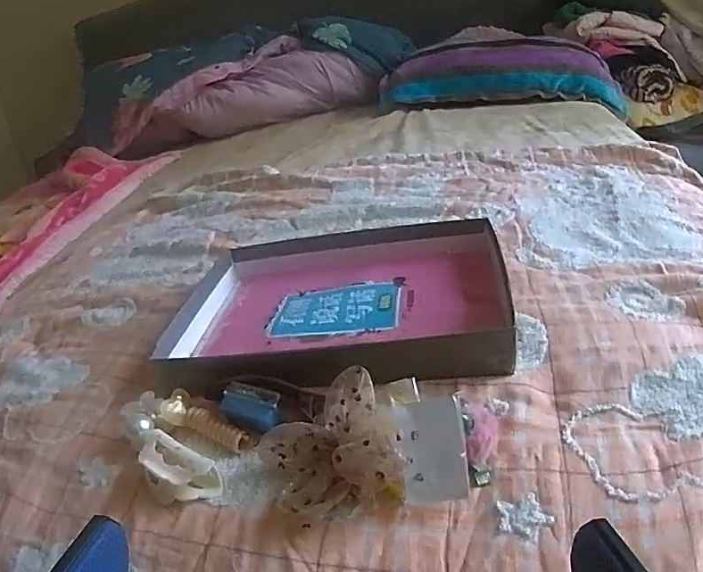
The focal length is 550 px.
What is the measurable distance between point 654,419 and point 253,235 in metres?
0.566

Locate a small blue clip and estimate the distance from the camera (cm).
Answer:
(251, 406), 39.2 cm

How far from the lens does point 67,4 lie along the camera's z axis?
2.315 metres

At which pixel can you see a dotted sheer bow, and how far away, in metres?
[335, 460], 0.320 metres

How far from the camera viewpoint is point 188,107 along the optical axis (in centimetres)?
148.8

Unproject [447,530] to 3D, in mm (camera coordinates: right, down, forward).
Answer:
(57, 143, 297)

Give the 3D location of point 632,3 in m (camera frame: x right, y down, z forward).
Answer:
(0.970, -1.041, 1.569)

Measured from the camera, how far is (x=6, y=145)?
104.26 inches

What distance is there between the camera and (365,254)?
612 millimetres

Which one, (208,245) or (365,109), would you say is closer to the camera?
(208,245)

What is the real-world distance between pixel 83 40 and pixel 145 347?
244.1 cm

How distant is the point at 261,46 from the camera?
1.576 metres

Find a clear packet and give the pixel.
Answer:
[438,453]

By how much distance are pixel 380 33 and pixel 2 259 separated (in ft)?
3.897

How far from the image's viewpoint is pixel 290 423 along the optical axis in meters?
0.364

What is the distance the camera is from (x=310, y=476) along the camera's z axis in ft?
1.094

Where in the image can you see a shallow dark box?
(335,366)

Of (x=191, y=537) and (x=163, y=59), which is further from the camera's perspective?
(x=163, y=59)

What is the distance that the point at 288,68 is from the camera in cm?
150.7

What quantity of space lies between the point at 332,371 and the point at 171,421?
5.24 inches

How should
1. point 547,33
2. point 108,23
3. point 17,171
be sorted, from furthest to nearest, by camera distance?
point 17,171
point 108,23
point 547,33
